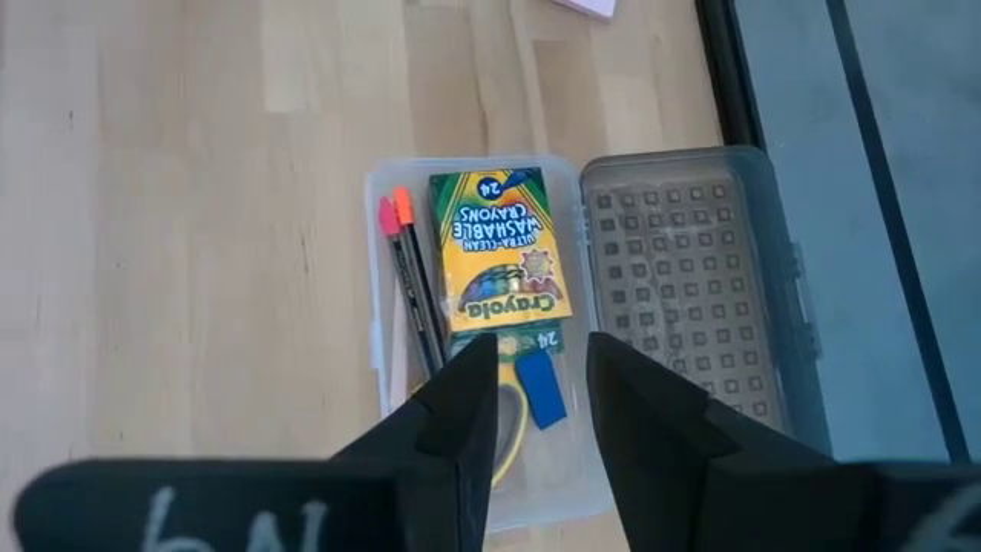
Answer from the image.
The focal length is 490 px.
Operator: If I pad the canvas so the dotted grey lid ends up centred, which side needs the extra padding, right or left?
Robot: right
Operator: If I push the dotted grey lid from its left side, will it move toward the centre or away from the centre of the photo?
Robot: away from the centre
